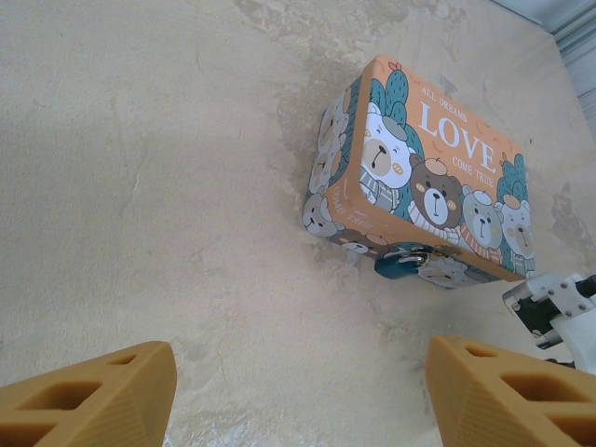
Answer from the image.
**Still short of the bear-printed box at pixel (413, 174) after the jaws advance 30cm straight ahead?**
no

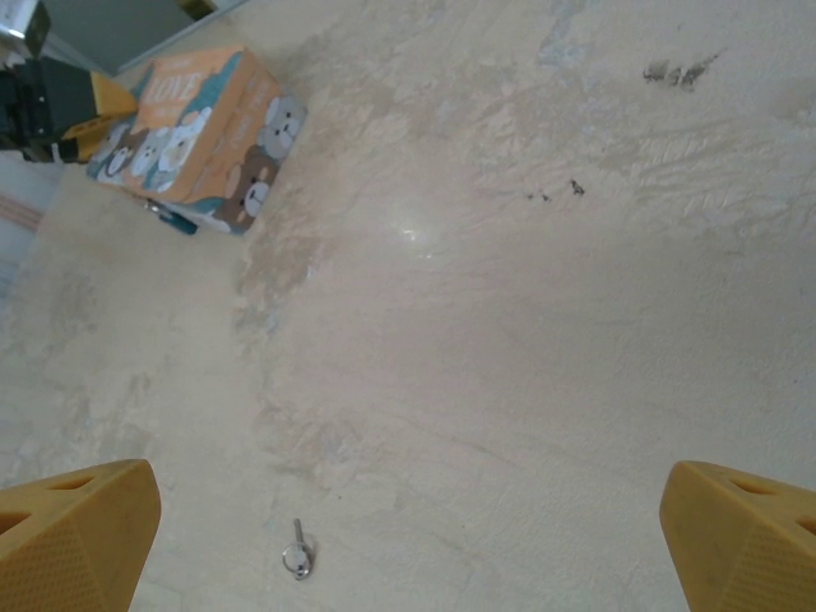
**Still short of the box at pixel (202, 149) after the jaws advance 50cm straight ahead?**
no

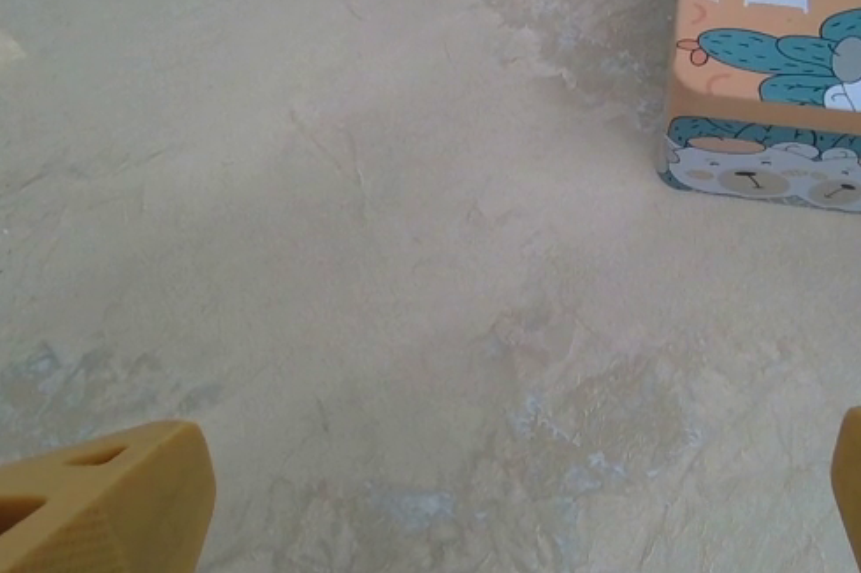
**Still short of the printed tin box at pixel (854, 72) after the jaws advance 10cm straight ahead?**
yes

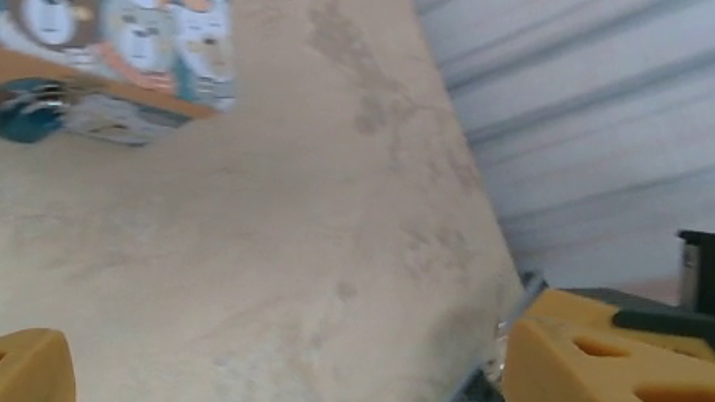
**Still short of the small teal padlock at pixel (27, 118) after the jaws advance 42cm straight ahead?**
no

